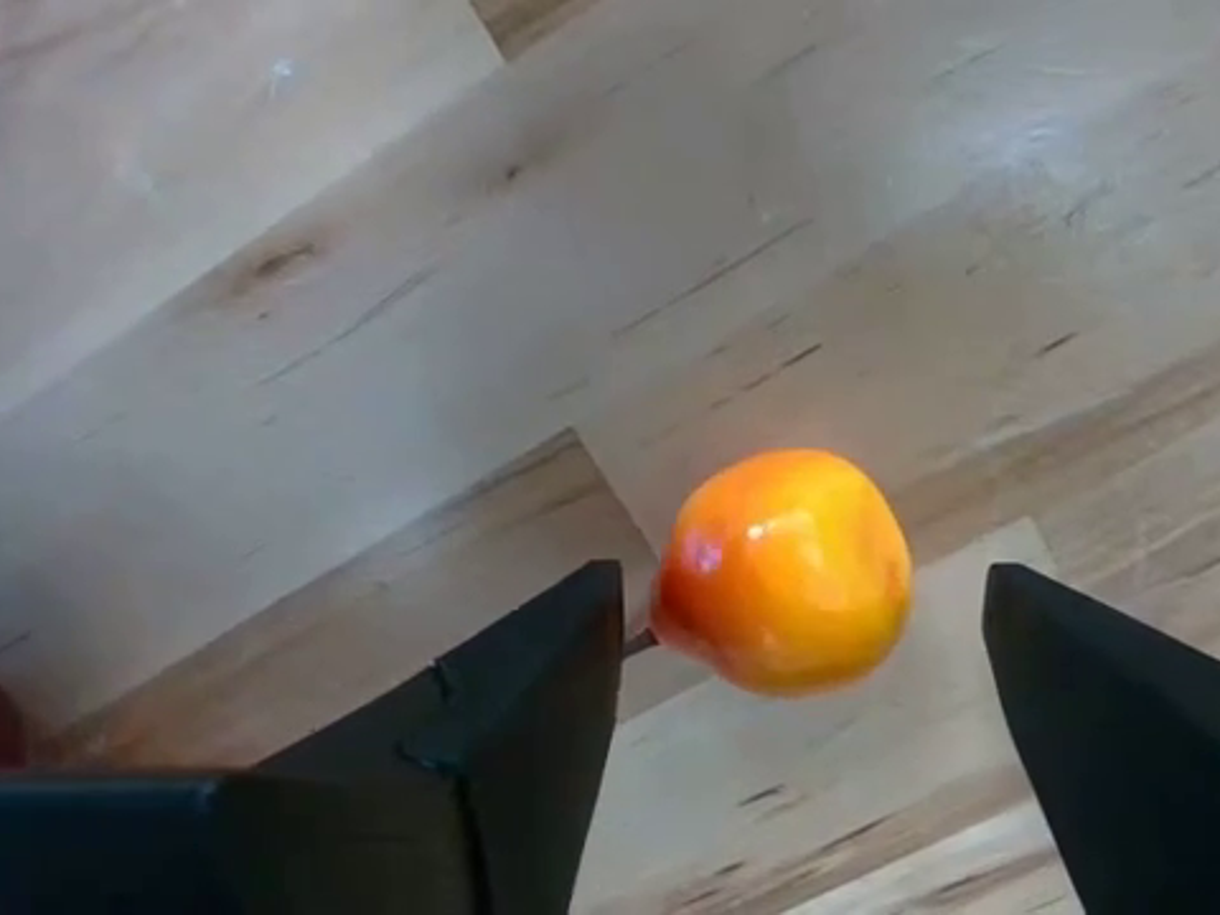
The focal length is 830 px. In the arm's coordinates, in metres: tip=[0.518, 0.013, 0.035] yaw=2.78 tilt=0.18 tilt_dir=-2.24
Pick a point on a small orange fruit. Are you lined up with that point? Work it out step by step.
Small orange fruit: pixel (781, 585)
Going straight down, the gripper lands at: (803, 608)
Offset right in the image ≈ -0.003 m
Offset up in the image ≈ 0.006 m
Image right, in the arm's axes = (cos(yaw), sin(yaw)) = (cos(2.78), sin(2.78)) = (-0.935, 0.354)
Image up, in the arm's axes = (-sin(yaw), cos(yaw)) = (-0.354, -0.935)
Move = offset right × image right + offset up × image up = -0.003 × (-0.935, 0.354) + 0.006 × (-0.354, -0.935) = (0.001, -0.007) m
Target = tip + move = (0.518, 0.013) + (0.001, -0.007) = (0.519, 0.006) m
Length of the move = √(0.001² + (-0.007)²) = 0.007 m
Lined up (within 0.02 m)? 0.007 < 0.02, so yes
